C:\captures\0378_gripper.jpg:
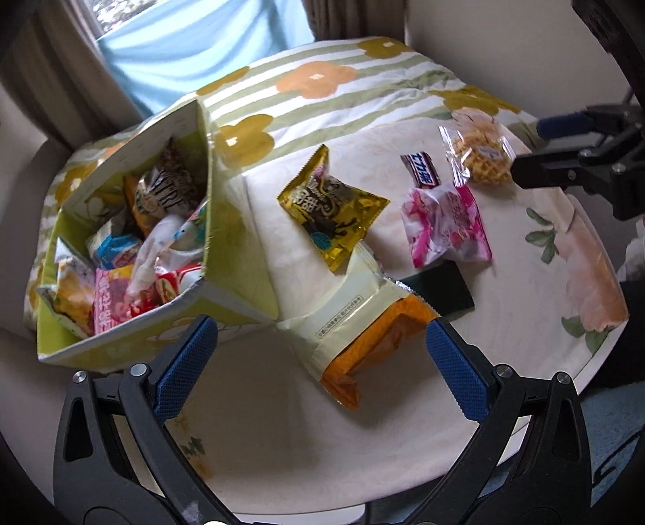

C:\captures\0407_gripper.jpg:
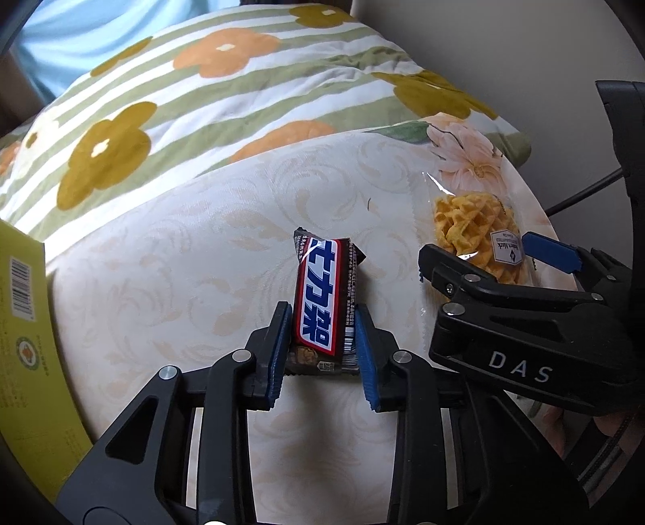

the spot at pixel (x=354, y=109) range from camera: 36.3 cm.
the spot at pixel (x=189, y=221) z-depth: 13.9 cm.
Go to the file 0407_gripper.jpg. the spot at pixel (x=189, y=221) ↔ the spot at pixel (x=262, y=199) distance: 5.0 cm.
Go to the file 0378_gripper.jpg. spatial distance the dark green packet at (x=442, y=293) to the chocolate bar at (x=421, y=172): 14.2 cm.
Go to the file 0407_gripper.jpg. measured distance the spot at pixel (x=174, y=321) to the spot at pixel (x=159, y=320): 1.1 cm.
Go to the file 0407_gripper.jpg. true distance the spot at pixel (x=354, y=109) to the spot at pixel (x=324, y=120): 6.2 cm.
